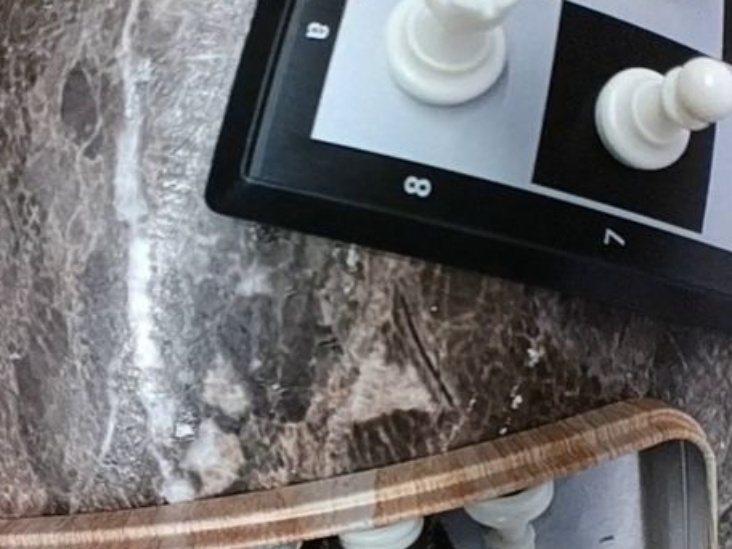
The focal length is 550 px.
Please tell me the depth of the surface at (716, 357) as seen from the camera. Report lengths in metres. 0.096 m
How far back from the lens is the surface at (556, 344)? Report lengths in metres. 0.096 m
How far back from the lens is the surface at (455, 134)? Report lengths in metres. 0.078 m
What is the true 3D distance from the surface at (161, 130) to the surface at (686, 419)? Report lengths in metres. 0.109 m
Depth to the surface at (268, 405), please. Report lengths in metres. 0.096 m
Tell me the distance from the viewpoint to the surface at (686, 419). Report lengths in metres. 0.086 m
